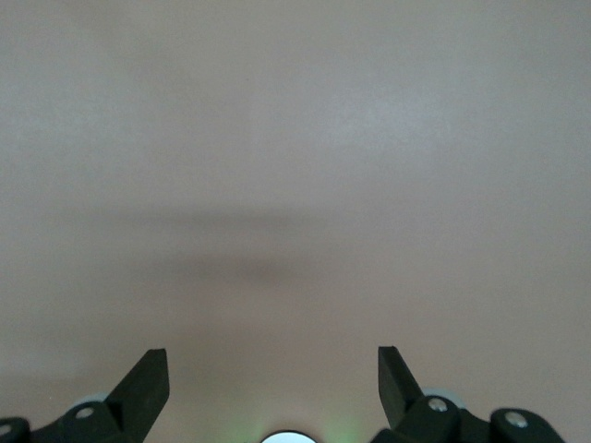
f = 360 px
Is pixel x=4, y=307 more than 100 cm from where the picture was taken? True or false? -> false
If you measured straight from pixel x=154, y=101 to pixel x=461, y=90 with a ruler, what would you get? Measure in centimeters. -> 51.6 cm
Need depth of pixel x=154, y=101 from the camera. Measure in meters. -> 0.618 m
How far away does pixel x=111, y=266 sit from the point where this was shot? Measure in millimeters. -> 678 mm
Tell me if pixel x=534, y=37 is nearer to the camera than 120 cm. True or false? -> true
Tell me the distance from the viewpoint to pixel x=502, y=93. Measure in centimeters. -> 57.2 cm
